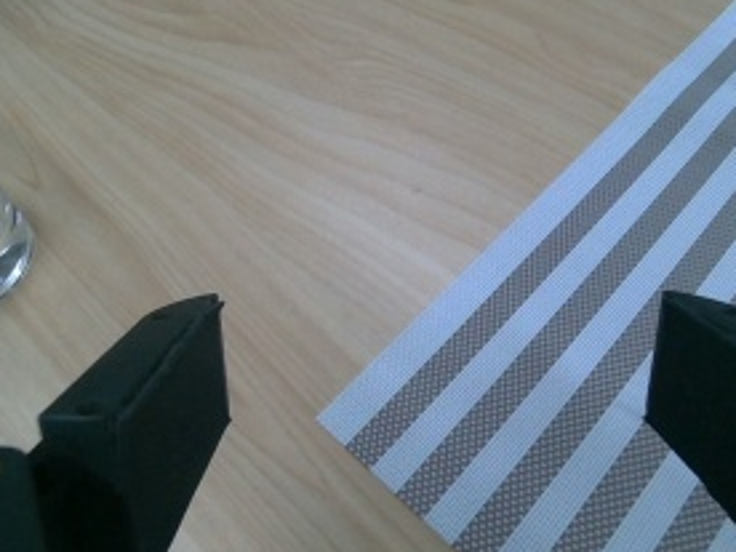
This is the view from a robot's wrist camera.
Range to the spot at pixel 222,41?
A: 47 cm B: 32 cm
B
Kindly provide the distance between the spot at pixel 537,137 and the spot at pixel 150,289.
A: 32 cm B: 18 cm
B
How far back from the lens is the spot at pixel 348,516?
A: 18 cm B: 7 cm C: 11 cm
A
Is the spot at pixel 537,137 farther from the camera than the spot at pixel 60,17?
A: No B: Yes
A
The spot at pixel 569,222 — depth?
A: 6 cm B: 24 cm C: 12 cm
B
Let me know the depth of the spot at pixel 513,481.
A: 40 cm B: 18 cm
B
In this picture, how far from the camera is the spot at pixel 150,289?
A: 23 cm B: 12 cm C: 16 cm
A
